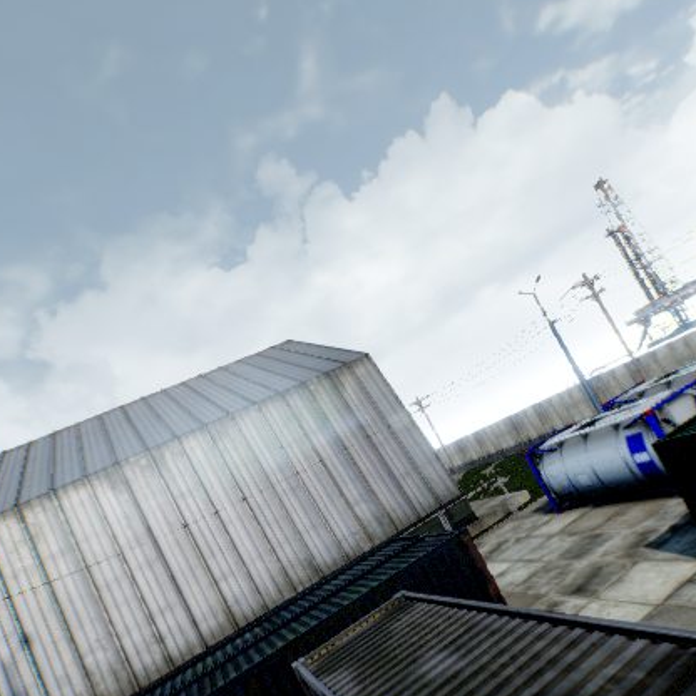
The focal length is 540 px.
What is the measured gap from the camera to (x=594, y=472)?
19.0 metres

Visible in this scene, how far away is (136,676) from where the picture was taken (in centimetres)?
2070

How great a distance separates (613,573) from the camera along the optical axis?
13.2 m

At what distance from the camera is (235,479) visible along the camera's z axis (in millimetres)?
26036

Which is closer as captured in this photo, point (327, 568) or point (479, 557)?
point (479, 557)

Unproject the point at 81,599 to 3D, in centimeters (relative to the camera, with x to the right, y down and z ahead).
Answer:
(-1129, 1084, 2207)

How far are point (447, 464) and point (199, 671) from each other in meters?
52.3

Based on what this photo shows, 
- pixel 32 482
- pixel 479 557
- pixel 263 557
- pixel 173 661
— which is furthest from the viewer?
pixel 32 482

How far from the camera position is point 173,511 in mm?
24726

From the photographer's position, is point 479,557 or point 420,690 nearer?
point 420,690

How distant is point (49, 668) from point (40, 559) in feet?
14.6

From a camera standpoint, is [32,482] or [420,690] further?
[32,482]

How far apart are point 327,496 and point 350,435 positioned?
11.9 ft

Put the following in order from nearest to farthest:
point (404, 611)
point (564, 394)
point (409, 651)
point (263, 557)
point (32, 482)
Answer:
point (409, 651) < point (404, 611) < point (263, 557) < point (32, 482) < point (564, 394)

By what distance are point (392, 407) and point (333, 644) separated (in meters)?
20.5

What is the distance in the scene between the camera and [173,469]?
84.9 feet

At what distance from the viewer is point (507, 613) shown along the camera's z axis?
6681 mm

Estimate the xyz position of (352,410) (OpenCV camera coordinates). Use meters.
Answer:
(0.29, 3.70, 29.19)

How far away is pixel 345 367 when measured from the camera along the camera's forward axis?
30.7 meters

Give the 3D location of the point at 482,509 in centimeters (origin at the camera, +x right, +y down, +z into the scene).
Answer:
(759, 925, 2866)

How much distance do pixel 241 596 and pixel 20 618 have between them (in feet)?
28.8

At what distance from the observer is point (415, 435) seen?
28.9 meters

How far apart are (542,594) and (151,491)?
18410 mm
